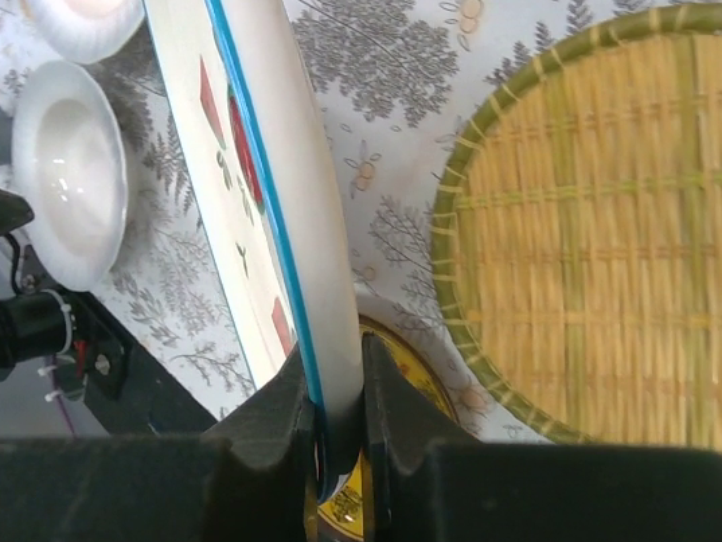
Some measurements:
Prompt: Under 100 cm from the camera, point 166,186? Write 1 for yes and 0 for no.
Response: 1

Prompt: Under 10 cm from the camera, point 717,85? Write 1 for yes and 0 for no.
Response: 0

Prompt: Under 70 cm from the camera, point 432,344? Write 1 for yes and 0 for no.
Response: 1

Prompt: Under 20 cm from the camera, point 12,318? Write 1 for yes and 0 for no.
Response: 0

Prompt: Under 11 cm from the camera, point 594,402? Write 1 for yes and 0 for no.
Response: 0

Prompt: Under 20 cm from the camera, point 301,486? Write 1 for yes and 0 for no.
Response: 1

